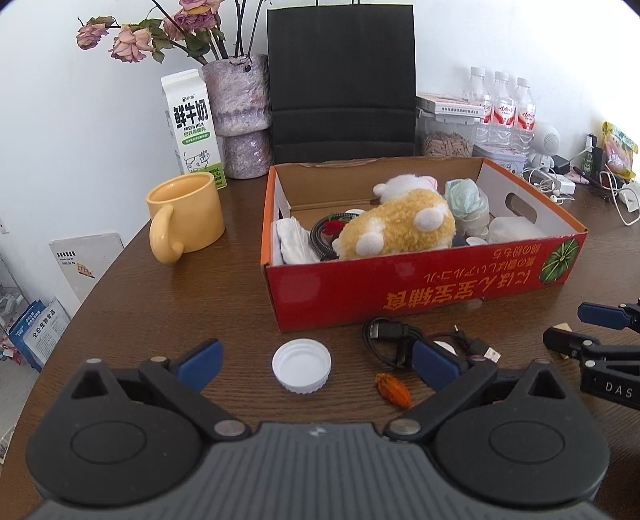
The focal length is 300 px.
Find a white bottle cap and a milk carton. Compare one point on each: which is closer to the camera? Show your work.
White bottle cap: at (301, 363), depth ≈ 20.4 cm
Milk carton: at (190, 121), depth ≈ 43.6 cm
Depths: 20.4 < 43.6
Closer to the camera: white bottle cap
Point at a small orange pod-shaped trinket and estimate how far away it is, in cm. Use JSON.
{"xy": [392, 389], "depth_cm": 18.7}
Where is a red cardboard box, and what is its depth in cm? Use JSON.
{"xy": [332, 293], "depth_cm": 22.2}
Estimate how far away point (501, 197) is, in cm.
36.7
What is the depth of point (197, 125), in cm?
44.7
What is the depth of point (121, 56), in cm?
29.9
